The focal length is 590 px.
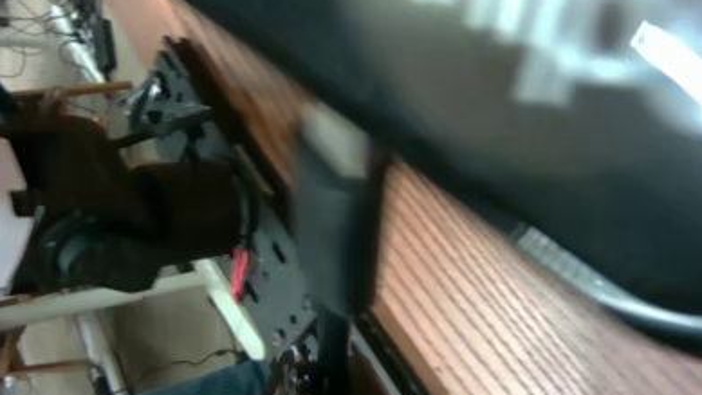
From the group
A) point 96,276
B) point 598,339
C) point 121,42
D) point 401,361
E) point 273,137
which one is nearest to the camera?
point 598,339

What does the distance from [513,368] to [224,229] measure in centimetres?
17.6

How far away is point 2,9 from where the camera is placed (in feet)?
10.062

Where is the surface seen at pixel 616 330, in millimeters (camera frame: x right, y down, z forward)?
(112, 56, 252)

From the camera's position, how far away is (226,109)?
1.362 feet

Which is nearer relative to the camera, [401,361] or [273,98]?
[401,361]

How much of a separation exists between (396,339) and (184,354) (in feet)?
6.331

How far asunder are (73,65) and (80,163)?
2.590 m

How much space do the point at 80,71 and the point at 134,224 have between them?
253.6 centimetres

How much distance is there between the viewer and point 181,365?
211.7 cm

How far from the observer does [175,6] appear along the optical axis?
464mm

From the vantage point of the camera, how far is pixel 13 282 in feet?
0.881

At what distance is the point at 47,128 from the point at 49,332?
2.796 meters

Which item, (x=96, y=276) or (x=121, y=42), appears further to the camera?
(x=121, y=42)

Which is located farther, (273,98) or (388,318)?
(273,98)

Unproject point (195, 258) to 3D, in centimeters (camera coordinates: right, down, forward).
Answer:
(-9.2, 3.6, 34.7)

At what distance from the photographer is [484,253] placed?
0.291 meters

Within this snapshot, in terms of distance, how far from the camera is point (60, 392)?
8.455 ft

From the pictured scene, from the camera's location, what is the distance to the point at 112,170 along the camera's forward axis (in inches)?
11.21

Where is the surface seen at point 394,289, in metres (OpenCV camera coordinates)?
(0.024, 0.051, 0.333)

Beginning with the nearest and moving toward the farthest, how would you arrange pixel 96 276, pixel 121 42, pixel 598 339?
pixel 598 339
pixel 96 276
pixel 121 42

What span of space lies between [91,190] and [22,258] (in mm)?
42

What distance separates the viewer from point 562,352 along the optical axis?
26.9cm
